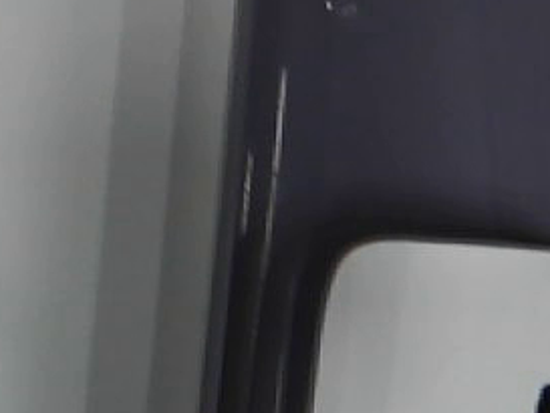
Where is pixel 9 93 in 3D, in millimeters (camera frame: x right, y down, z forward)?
(-75, -32, 276)

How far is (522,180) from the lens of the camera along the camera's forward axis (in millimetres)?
309

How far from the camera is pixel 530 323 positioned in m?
0.311

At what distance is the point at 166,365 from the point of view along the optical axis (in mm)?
283

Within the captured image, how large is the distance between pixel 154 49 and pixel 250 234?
0.200 feet

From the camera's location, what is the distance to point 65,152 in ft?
0.915

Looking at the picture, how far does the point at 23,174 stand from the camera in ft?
0.904

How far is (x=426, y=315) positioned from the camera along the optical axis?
0.994 ft

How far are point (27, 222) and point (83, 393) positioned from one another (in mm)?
51

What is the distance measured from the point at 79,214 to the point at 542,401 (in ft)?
0.599

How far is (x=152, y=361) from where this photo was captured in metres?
0.283

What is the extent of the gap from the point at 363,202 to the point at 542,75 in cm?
7.1

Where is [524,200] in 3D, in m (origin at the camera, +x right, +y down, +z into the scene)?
(0.075, -0.002, 0.310)

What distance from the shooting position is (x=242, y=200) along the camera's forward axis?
0.284m

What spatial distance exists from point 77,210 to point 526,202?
136 mm

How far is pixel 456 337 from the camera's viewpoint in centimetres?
30.5

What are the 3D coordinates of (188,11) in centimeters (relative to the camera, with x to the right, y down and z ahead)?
(-2.5, -5.7, 29.0)
